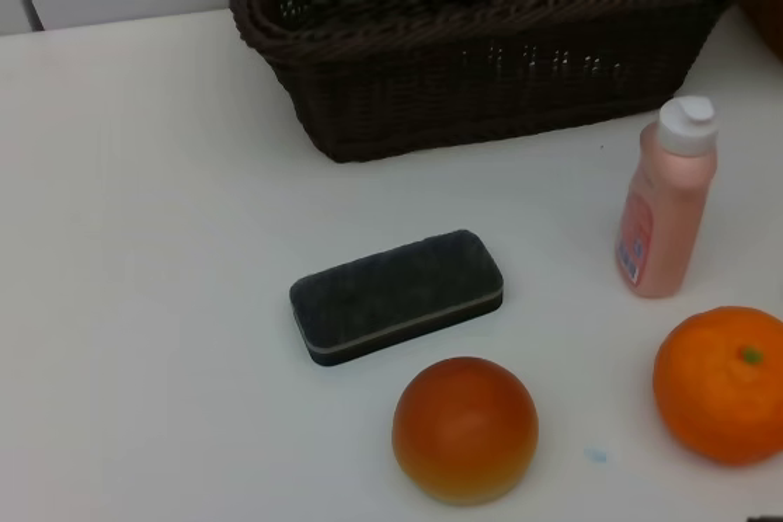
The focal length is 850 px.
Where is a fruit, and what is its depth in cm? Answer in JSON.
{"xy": [463, 428], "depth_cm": 33.8}
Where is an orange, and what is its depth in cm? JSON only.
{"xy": [737, 383], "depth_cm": 35.1}
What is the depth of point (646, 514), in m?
0.36
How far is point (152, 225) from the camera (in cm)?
47.2
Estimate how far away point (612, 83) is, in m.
0.50
